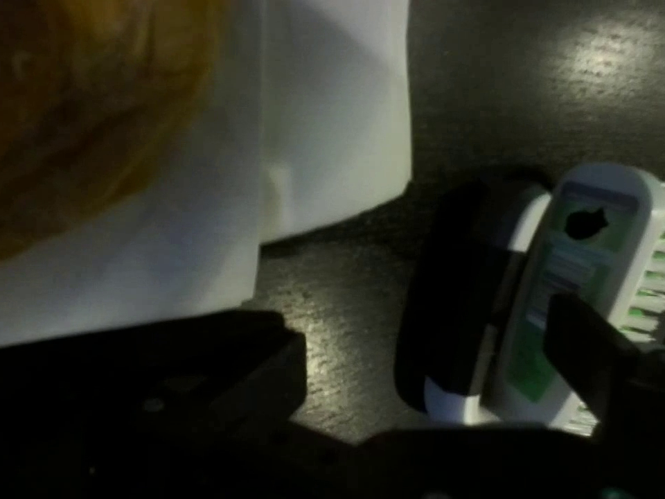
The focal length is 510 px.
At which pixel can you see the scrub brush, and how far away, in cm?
[563,256], 16.0 cm

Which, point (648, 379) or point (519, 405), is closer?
point (648, 379)

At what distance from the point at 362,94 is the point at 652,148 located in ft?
0.49

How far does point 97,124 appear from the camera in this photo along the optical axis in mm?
81

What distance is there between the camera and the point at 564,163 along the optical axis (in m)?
0.18

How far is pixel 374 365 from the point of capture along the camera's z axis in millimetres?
159

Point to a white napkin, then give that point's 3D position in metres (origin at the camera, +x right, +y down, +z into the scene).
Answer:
(335, 118), at (0.001, -0.032, 0.124)

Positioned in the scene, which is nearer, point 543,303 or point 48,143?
point 48,143

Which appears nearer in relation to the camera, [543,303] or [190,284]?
[190,284]

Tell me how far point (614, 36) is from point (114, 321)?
0.18 meters

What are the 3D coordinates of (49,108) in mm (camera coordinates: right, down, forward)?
(-43, -22, 77)

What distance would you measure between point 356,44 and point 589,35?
9.6cm

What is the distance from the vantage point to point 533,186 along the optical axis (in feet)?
0.50

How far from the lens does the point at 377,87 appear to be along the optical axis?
0.13m

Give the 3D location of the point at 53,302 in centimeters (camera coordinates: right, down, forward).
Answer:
(-5.4, 1.0, 9.7)

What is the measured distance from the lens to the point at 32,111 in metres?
0.08

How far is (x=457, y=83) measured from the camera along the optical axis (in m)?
0.15

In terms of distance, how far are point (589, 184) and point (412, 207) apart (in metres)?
0.06

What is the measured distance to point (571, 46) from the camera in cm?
16.8
